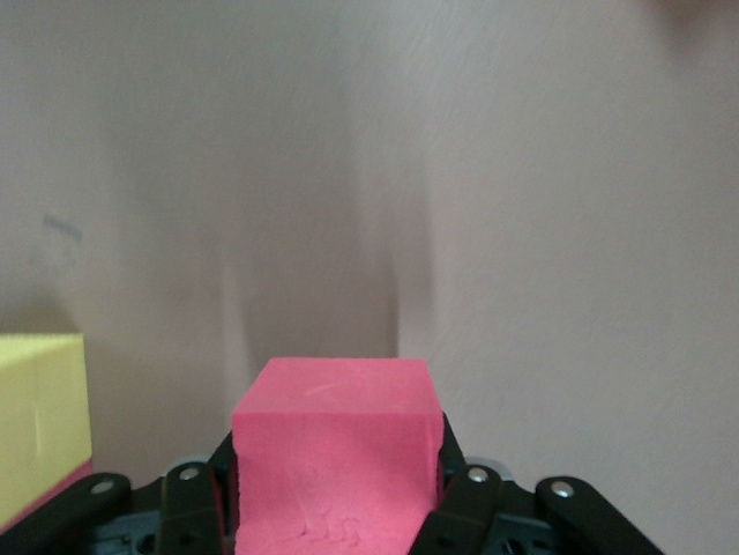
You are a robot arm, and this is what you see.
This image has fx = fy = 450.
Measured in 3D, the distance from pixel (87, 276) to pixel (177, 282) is 0.04 m.
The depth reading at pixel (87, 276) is 0.22 m.
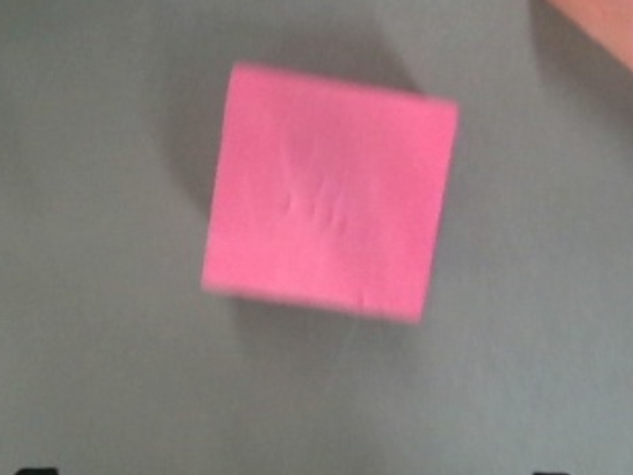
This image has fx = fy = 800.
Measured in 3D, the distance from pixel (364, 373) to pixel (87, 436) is 0.10 m.
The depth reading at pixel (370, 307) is 0.22 m.
